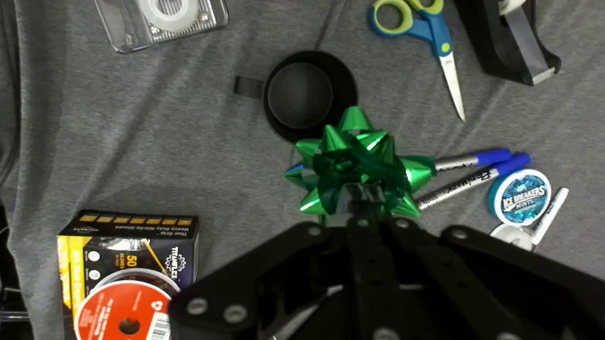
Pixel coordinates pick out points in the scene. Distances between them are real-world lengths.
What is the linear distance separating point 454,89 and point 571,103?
177 mm

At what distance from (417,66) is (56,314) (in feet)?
1.73

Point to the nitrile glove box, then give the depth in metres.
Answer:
(128, 236), 0.355 metres

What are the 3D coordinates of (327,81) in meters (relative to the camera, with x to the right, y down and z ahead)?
(0.026, -0.095, 0.365)

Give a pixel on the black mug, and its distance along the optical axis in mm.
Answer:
(302, 95), 377 mm

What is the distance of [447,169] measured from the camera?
1.474 feet

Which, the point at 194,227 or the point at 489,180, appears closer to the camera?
the point at 194,227

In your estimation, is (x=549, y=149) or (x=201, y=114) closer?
(x=201, y=114)

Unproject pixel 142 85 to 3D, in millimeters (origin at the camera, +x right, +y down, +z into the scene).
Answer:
(-171, -92, 371)

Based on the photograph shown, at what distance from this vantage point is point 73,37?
34.9cm

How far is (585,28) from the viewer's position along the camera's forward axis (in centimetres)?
43.9

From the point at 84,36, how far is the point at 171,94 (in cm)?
9.7

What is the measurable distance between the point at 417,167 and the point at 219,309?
0.13m

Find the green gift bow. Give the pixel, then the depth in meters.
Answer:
(357, 161), 0.171 meters

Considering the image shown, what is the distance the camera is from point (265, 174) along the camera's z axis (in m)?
0.42

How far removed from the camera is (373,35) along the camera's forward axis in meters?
0.40

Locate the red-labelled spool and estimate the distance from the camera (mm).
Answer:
[109, 307], 331 mm

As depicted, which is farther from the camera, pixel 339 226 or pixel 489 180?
pixel 489 180

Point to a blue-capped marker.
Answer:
(463,186)

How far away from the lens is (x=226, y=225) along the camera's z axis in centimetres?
43.0

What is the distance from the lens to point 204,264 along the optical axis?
1.441 feet

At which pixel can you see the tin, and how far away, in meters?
[520,198], 0.476 meters

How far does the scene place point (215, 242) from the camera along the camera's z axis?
434mm
